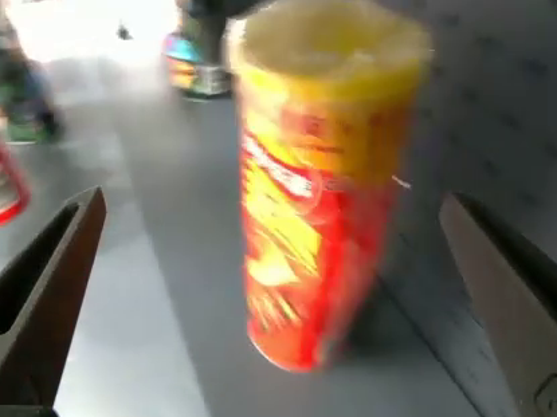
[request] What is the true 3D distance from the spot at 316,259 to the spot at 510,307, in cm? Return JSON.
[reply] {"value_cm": 12.0}
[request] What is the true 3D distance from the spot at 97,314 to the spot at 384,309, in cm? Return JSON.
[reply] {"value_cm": 22.0}
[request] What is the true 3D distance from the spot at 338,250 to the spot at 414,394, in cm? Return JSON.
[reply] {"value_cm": 15.1}
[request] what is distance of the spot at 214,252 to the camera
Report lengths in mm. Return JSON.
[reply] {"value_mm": 374}
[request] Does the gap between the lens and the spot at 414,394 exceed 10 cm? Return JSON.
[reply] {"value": true}
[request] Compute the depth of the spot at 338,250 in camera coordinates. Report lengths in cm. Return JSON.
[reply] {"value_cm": 20.4}
